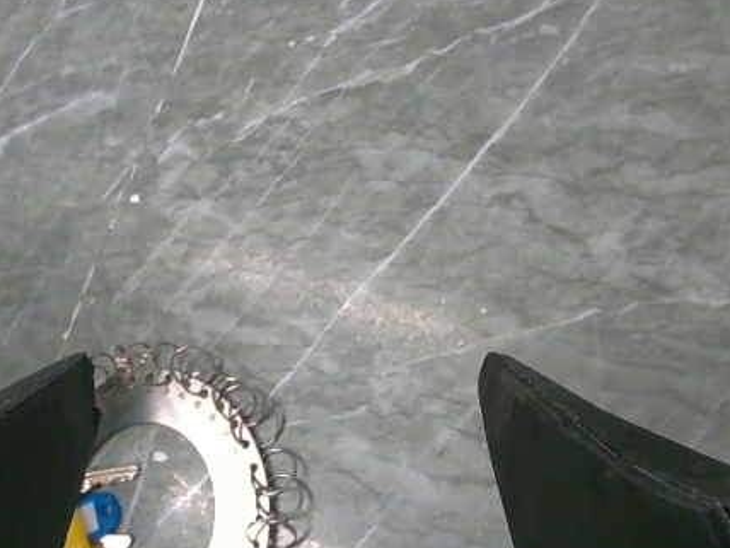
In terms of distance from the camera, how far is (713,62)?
0.296m

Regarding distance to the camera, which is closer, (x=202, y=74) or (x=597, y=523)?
(x=597, y=523)

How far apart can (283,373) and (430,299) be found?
7.7cm

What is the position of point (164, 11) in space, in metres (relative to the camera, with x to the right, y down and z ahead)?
(-0.121, -0.158, 0.397)

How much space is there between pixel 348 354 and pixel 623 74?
0.174 meters

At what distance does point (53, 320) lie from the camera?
365mm

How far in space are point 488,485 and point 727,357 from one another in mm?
104

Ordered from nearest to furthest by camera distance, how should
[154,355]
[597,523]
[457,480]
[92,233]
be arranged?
[597,523], [457,480], [154,355], [92,233]

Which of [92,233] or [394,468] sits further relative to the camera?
[92,233]

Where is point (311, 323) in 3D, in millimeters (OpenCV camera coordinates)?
(-26, 24, 319)

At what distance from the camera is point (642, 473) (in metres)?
0.084

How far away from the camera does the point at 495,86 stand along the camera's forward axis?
0.322 meters

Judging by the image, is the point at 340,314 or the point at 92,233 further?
the point at 92,233

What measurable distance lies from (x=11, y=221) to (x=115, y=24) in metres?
0.137

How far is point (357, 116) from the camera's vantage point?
1.115 feet

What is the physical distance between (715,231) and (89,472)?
1.020ft

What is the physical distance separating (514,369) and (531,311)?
0.162 meters

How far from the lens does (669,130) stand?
0.294 metres

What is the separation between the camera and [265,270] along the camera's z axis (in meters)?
0.333

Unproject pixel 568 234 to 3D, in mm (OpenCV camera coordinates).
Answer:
(87, -17, 295)

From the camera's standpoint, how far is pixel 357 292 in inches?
12.46

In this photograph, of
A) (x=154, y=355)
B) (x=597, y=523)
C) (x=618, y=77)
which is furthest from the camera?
(x=154, y=355)

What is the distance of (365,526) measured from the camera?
0.288m
